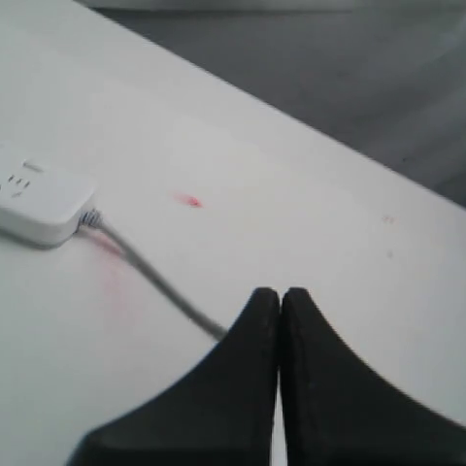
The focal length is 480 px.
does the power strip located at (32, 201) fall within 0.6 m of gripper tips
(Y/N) Y
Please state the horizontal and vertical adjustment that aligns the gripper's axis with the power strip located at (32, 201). 0.186 m left; 0.049 m down
